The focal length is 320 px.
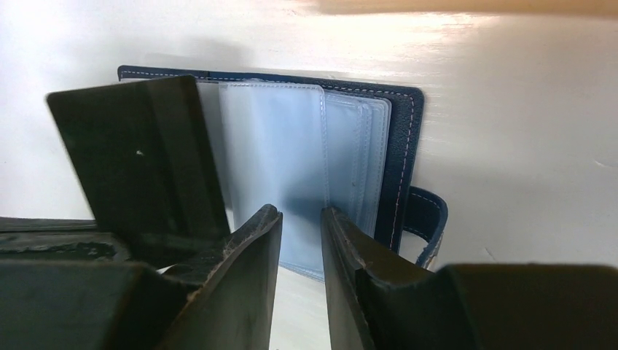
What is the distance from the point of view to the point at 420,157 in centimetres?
12.8

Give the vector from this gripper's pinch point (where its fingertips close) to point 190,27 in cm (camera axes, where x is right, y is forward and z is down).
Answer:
(-5.7, 1.0, -9.3)

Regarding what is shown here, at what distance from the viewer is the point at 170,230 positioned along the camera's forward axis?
0.140 m

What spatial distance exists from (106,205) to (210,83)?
7.2cm

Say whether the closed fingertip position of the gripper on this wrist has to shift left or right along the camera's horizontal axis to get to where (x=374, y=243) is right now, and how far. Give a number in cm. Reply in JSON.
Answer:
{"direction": "right", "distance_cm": 2.3}

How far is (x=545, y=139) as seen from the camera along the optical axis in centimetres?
10.6

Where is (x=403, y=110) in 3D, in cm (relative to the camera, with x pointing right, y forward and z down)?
(3.7, 12.0, -2.4)

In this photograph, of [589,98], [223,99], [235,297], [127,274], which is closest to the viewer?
[127,274]

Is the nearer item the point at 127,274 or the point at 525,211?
the point at 127,274

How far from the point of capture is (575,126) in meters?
0.102

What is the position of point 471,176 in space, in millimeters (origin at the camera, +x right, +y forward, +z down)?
(64, 121, 1)

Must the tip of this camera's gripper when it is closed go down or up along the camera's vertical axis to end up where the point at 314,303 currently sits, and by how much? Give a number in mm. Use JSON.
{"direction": "down", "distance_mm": 58}

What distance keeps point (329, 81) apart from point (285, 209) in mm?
65

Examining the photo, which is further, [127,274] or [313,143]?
[313,143]

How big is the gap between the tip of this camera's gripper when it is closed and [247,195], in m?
0.034

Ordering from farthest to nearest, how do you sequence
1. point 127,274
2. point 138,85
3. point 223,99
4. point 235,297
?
1. point 223,99
2. point 138,85
3. point 235,297
4. point 127,274

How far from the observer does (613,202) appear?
104 millimetres

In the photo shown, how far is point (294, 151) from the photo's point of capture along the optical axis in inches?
5.60

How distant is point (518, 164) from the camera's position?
11.3 centimetres

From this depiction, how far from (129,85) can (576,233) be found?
0.174 m

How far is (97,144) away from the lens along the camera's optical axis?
12.4 centimetres

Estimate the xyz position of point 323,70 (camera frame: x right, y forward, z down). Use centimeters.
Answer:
(0.7, 13.5, -4.4)

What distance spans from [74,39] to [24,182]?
0.202m

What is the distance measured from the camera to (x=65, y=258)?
12.7 cm

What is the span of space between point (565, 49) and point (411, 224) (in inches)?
3.16
